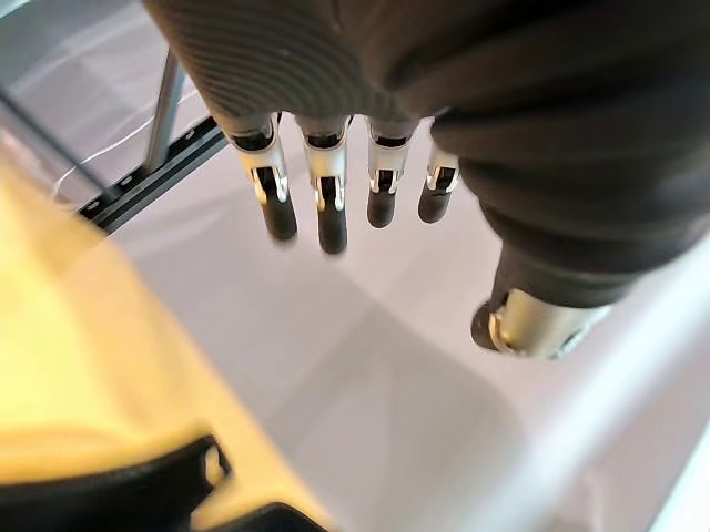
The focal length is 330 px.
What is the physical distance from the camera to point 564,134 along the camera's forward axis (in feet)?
0.214

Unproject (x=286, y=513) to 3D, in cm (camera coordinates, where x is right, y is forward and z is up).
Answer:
(-2.5, 11.0, -7.9)

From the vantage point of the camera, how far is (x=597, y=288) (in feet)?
0.258

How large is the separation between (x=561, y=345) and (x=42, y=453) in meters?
0.169

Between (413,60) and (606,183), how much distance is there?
0.156ft

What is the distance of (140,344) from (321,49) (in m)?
0.233

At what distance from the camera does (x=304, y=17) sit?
0.067 meters

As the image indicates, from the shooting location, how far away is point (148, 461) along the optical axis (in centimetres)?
10.2

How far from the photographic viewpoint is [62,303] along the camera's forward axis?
0.650 feet

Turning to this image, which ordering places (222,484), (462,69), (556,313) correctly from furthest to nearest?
(222,484) → (556,313) → (462,69)

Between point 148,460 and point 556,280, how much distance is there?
0.432ft

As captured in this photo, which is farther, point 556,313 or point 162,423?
point 162,423

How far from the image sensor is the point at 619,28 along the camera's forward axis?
0.052m

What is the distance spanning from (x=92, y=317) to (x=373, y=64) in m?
0.232

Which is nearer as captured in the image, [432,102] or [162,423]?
[432,102]

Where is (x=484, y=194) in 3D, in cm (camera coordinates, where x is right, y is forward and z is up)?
(3.0, 8.2, 2.0)

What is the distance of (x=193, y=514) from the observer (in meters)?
0.103

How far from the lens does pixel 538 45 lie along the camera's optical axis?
5.8 cm

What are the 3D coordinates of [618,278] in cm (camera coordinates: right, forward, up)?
(5.6, 7.3, 0.0)

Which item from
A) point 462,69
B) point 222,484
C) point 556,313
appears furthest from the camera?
point 222,484

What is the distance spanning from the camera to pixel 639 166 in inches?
2.57

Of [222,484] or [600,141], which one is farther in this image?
[222,484]
